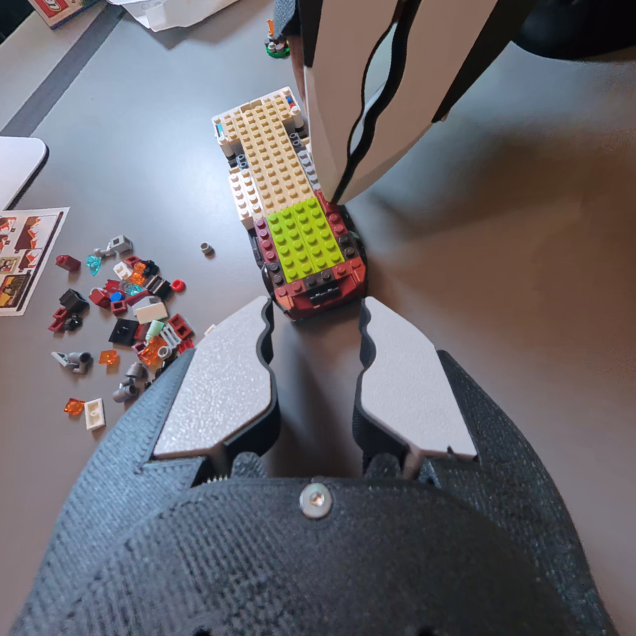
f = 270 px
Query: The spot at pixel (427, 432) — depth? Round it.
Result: 3 inches.
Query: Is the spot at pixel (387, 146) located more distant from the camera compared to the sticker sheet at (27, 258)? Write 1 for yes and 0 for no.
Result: 0
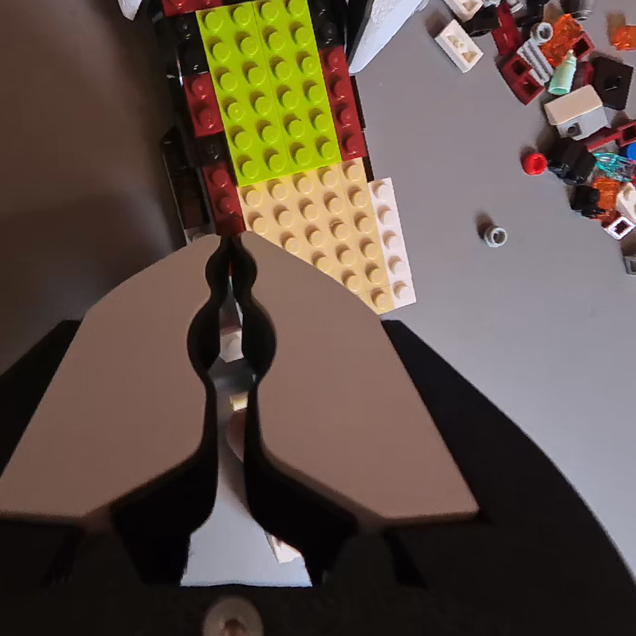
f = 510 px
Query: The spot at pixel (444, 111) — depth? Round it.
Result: 7 inches.
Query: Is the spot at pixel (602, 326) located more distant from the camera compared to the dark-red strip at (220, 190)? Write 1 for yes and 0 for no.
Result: 1
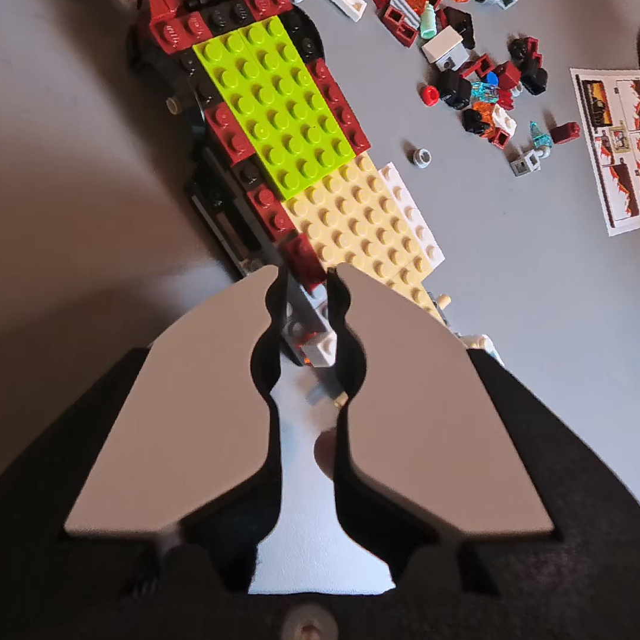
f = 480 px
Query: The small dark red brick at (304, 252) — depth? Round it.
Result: 5 inches.
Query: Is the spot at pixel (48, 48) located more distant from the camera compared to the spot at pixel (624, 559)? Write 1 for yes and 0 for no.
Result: 1
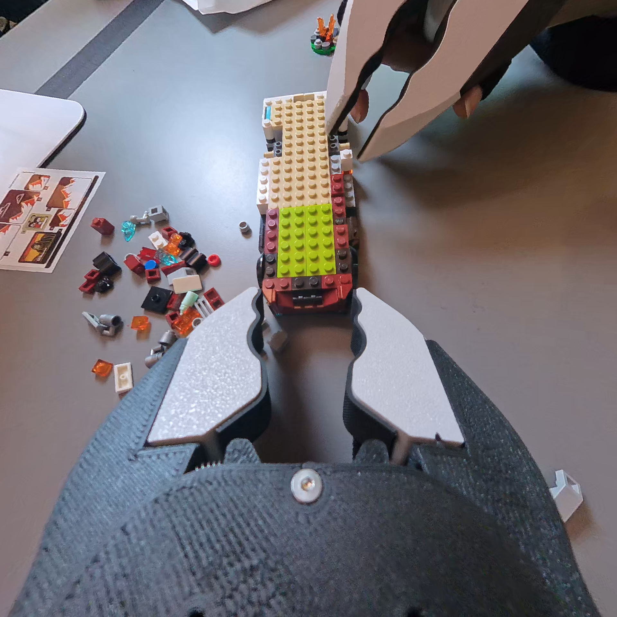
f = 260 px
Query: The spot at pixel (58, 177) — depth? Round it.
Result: 9 inches.
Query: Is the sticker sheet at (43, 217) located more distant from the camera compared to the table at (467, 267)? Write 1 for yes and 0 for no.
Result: 1
